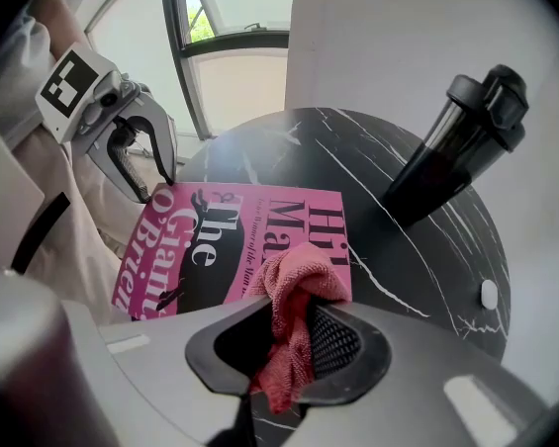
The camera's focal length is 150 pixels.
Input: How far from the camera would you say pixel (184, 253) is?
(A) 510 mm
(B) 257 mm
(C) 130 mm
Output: (C) 130 mm
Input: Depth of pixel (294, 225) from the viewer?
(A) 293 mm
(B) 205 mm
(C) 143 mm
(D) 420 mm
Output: (C) 143 mm
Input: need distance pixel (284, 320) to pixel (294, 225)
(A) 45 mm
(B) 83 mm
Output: (B) 83 mm
